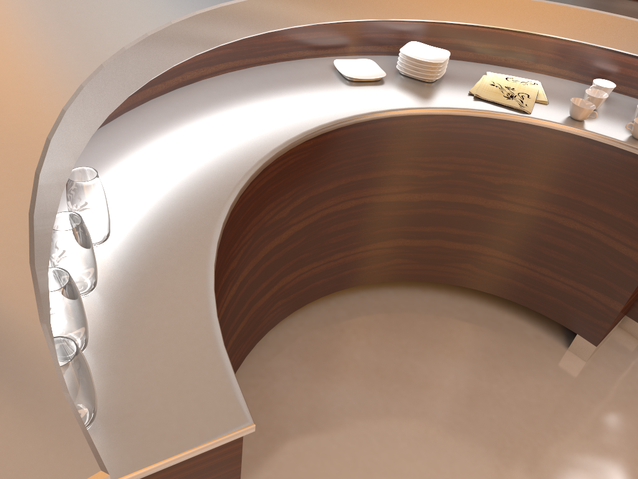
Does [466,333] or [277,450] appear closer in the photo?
[277,450]

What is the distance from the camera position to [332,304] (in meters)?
2.12

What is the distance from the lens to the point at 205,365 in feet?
2.76

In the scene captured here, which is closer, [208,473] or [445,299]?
[208,473]

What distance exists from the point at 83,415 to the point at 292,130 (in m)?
0.93

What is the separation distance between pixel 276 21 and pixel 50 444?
4.16 feet

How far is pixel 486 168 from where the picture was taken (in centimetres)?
182

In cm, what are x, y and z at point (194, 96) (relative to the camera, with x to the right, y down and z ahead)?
(-34, -39, 152)

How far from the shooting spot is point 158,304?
3.03 feet

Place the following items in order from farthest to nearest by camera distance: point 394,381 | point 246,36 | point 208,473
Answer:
point 394,381, point 246,36, point 208,473

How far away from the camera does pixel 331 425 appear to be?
5.62ft

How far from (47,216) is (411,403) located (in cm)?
139

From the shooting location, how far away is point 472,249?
2.04 meters

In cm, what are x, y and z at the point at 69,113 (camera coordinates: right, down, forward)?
(-38, -19, 85)

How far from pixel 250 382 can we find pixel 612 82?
5.14ft

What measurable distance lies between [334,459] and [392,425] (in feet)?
0.74

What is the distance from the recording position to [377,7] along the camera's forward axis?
63.9 inches

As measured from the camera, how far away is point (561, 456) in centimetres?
173

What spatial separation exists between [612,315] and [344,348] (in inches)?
36.5

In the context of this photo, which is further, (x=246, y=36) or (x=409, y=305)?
(x=409, y=305)

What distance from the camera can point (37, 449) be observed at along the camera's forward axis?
424mm

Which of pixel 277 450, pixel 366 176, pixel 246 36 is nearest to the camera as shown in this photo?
pixel 246 36

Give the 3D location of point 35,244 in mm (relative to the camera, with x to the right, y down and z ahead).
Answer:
(-314, 6, 611)
